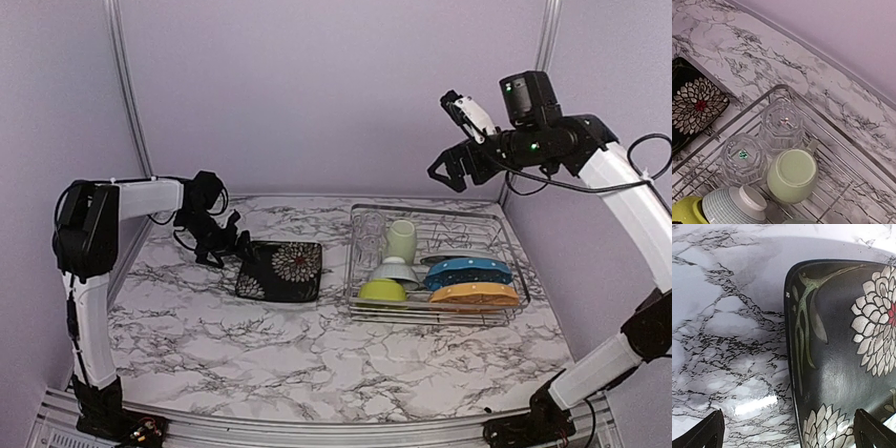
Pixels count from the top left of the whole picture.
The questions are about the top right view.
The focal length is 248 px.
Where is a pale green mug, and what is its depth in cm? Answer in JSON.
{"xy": [792, 175], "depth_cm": 33.3}
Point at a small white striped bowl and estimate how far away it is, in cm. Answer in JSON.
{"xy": [736, 215], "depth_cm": 31.3}
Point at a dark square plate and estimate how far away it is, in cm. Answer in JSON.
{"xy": [672, 107], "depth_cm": 48.8}
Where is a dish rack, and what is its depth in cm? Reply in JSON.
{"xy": [862, 155], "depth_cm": 49.7}
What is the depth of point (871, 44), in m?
0.519
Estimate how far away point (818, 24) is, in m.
0.577
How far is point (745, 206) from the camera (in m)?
0.327
